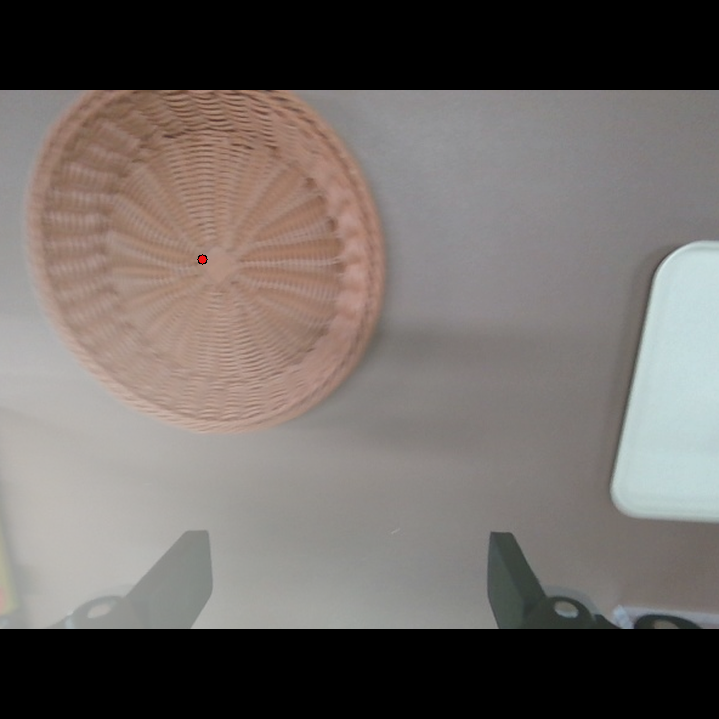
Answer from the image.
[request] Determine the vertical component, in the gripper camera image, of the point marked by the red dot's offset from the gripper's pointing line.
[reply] 12.3 centimetres up
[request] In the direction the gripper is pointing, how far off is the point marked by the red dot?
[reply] 28.5 centimetres
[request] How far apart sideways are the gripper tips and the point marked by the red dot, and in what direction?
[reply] 15.4 centimetres to the left
